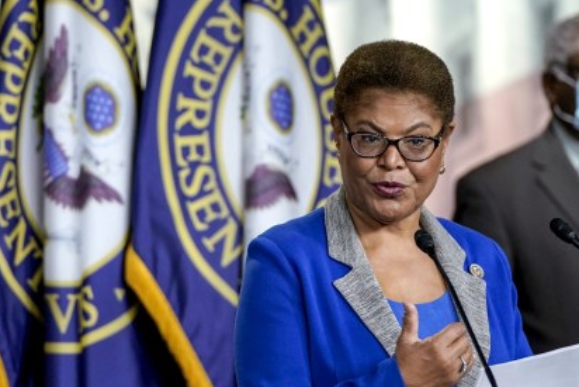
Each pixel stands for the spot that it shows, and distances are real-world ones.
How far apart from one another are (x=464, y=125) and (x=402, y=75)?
17.2ft

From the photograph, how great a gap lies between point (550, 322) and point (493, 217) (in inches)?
14.2

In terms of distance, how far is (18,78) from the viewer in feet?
28.5

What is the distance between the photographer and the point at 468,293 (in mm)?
5320

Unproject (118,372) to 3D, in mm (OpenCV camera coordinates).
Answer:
(-458, 479, 8626)

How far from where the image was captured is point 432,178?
17.4ft

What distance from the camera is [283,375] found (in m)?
4.98

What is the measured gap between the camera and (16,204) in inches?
341

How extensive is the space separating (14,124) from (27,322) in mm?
537

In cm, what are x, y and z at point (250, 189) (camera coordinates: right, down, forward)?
(-11, -1, 880)

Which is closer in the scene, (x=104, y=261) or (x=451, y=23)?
(x=104, y=261)

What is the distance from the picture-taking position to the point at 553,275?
8.68 meters

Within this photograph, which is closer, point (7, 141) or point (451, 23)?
point (7, 141)

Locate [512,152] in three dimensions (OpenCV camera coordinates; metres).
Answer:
(0.63, -0.12, 9.10)

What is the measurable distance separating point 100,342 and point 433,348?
13.2 feet

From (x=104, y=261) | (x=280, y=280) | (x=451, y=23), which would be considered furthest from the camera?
(x=451, y=23)

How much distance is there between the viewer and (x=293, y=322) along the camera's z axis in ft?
16.6

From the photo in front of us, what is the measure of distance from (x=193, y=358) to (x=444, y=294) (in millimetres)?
3347

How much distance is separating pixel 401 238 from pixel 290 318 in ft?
1.43

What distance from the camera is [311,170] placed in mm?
8954

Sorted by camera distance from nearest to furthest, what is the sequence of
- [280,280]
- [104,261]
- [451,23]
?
[280,280] → [104,261] → [451,23]

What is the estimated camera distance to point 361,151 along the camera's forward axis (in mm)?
5254

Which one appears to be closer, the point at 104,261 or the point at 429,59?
the point at 429,59
